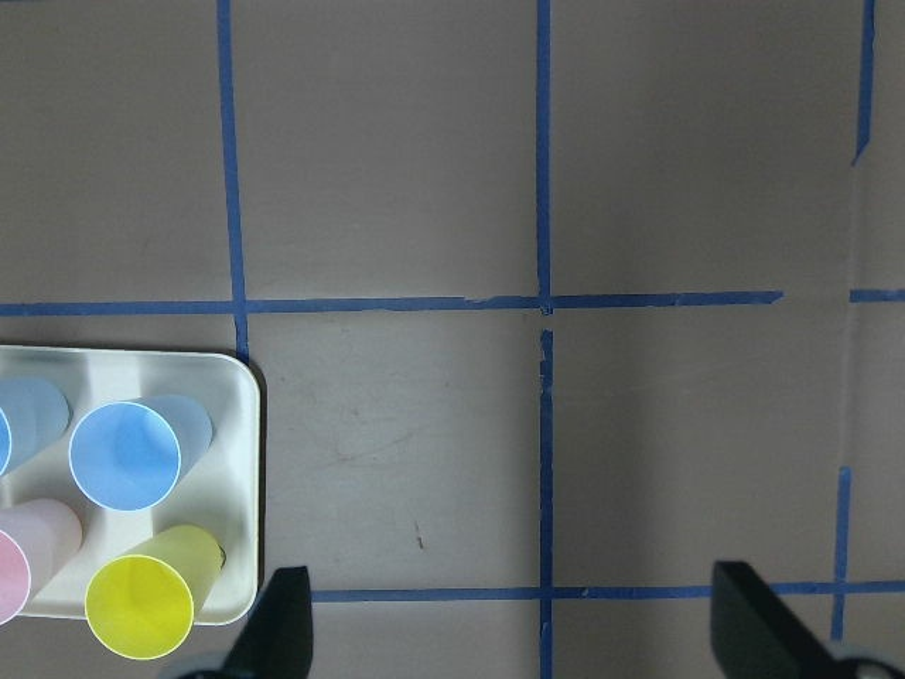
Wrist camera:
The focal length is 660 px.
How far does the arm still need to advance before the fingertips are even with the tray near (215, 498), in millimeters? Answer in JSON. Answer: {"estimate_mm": 360}
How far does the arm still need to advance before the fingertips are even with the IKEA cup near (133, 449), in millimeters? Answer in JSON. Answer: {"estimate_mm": 336}
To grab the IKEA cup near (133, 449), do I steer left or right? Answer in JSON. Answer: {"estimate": "left"}
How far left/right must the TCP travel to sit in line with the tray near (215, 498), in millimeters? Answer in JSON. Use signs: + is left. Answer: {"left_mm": 211}
